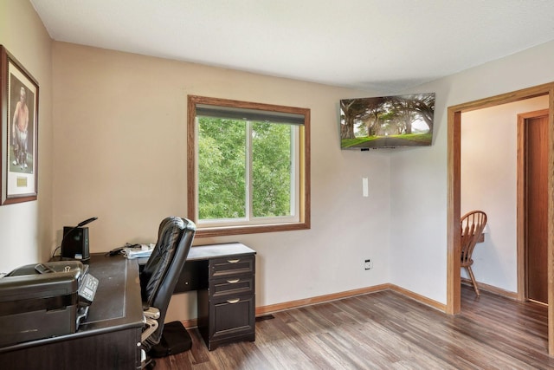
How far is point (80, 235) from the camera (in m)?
2.34
